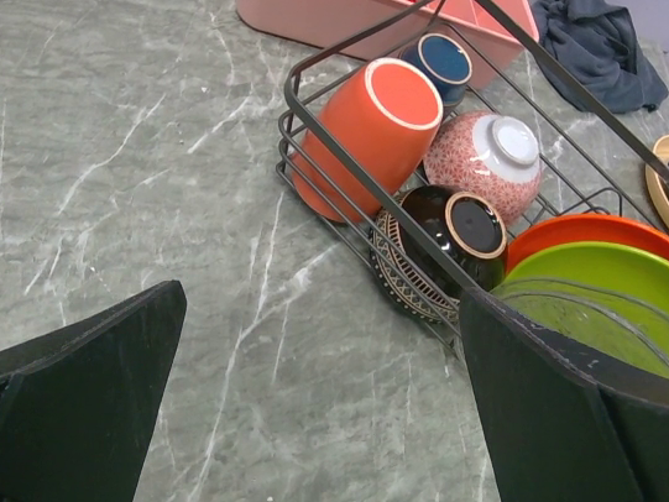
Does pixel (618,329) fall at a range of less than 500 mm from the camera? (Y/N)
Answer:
Y
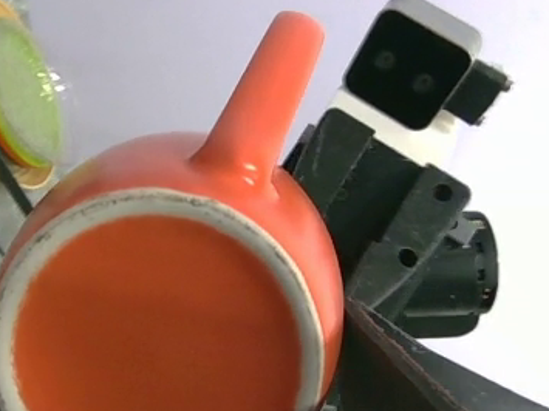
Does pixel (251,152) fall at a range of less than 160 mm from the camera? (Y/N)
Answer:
Y
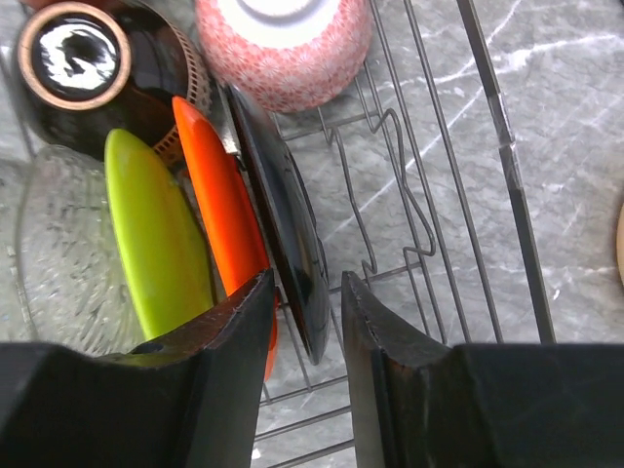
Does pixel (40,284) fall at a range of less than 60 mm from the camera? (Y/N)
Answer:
N
